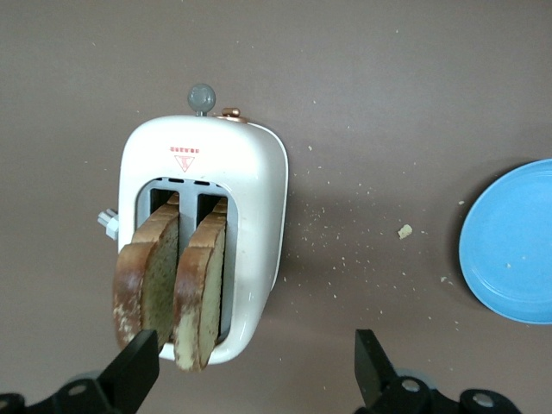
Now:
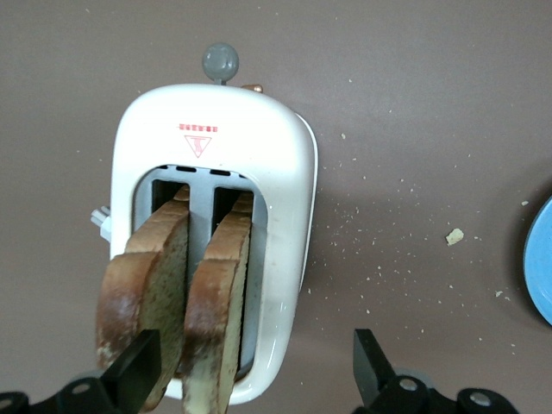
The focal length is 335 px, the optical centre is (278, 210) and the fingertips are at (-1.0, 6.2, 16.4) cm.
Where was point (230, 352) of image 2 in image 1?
[210, 317]
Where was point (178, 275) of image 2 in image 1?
[171, 261]
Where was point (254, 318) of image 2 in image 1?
[230, 294]
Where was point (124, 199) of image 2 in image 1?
[129, 204]
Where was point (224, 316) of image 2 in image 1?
[201, 284]
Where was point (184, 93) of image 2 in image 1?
[173, 124]
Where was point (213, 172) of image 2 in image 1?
[196, 182]
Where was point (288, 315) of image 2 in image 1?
[257, 291]
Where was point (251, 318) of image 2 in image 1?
[228, 295]
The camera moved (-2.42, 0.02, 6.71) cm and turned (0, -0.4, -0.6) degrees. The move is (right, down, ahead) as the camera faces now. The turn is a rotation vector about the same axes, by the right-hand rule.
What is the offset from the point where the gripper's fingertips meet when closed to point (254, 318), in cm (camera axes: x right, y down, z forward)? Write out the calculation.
Match in image 1: (230, 294)
Lens distortion: small
Without the rotation = (230, 294) rotated by (0, 0.4, 0.6) degrees = (232, 293)
Disparity in y = 293 − 318 = -25 px
Pixels from centre = 293 − 210 = 83 px
Depth = (focal length × move down − pixels from centre × move ahead) / disparity = (335 × 0.02 − 83 × 6.71) / (-25) = (6.7 − 556.93) / (-25) = -550.23 / (-25) = 22.0 cm
Right of the camera = (x − centre x) × depth / focal length = (254 − 278) × 22.0 / 335 = -1.6 cm
Down from the camera = (y − centre y) × depth / focal length = (318 − 210) × 22.0 / 335 = 7.1 cm
Offset = (right, down, depth) − fingertips = (-1.6, 7.1, 22.0) − (-1.0, 6.2, 16.4) = (-0.6, 0.9, 5.6) cm
Would the fingertips close on that exact spot? no
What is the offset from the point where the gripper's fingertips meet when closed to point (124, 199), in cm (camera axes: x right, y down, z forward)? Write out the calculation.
Match in image 1: (129, 204)
Lens distortion: small
Without the rotation = (129, 204) rotated by (0, 0.4, 0.6) degrees = (132, 202)
Disparity in x = 132 − 124 = 8 px, too small to triangulate
Estimated depth ≈ 21.4 cm
Right of the camera = (x − centre x) × depth / focal length = (124 − 278) × 21.4 / 335 = -9.8 cm
Down from the camera = (y − centre y) × depth / focal length = (199 − 210) × 21.4 / 335 = -0.7 cm
Offset = (right, down, depth) − fingertips = (-9.8, -0.7, 21.4) − (-1.0, 6.2, 16.4) = (-8.8, -6.9, 5.0) cm
Would the fingertips close on that exact spot? no
